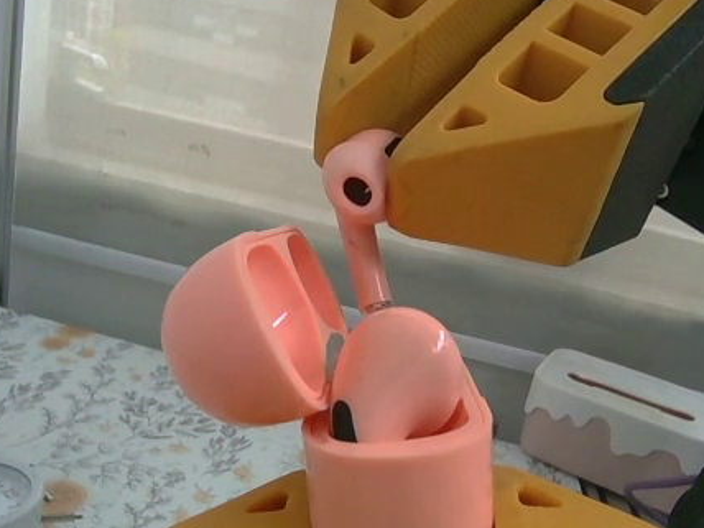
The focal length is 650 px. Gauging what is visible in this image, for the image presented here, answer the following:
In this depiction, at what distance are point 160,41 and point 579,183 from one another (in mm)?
768

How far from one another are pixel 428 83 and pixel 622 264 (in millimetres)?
711

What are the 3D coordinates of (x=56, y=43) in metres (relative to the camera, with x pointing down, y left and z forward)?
(-0.264, 0.353, 0.793)

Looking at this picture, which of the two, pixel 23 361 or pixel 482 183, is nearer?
pixel 482 183

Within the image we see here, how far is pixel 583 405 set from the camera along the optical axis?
632 mm

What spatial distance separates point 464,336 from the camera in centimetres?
80.2

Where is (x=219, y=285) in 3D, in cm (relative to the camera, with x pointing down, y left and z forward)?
(0.2, 1.3, 6.6)

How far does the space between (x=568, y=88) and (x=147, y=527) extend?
0.477 meters

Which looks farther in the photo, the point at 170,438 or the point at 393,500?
the point at 170,438

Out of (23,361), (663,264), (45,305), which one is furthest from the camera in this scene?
(45,305)

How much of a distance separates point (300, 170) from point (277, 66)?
0.123 m

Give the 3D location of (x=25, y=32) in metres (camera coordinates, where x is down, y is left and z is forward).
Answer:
(-0.268, 0.376, 0.766)

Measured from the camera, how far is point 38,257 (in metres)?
0.865

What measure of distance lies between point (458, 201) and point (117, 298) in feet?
2.721

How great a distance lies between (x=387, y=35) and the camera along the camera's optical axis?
4.22 inches

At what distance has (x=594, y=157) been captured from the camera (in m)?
0.095

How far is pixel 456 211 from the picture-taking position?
0.338 ft

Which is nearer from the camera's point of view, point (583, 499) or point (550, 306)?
point (583, 499)

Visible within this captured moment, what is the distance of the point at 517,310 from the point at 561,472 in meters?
0.208

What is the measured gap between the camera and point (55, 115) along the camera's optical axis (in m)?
0.820

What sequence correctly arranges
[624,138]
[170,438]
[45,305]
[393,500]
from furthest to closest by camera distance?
[45,305] → [170,438] → [624,138] → [393,500]

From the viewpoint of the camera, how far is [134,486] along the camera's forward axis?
1.711 ft

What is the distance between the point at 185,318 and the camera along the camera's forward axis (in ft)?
0.225
